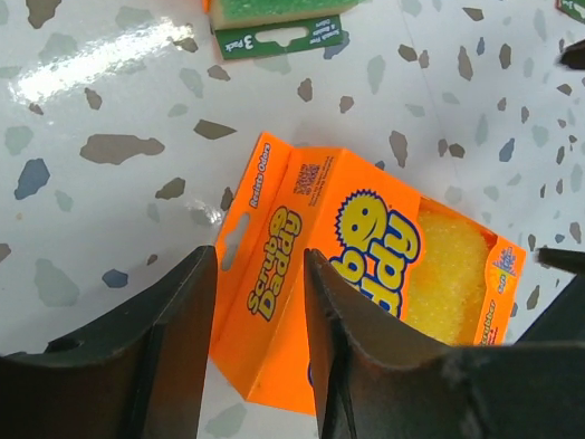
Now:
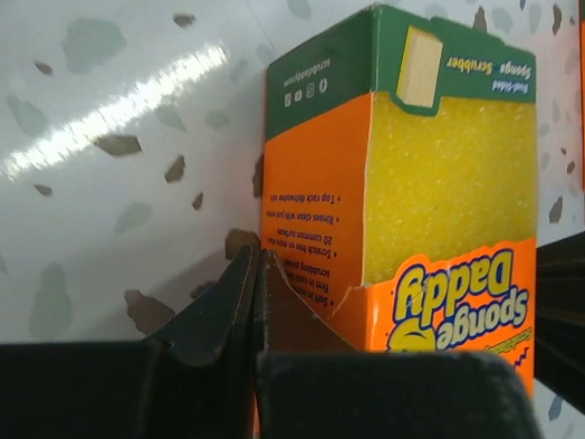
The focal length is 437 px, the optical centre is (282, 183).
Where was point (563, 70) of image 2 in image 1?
out of view
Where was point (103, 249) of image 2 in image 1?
out of view
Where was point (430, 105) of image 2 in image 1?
out of view
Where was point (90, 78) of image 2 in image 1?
out of view
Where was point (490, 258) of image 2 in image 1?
out of view
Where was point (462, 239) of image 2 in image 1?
out of view
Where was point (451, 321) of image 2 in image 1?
out of view
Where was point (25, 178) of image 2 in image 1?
out of view
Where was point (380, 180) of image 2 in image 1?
out of view
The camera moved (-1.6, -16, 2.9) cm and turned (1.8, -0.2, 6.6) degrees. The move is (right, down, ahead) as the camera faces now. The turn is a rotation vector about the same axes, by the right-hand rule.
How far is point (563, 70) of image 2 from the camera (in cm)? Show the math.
In image 1: out of view, so can't triangulate
Estimated depth ≈ 26.8 cm
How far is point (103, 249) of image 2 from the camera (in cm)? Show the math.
In image 1: out of view, so can't triangulate
Estimated depth ≈ 14.1 cm
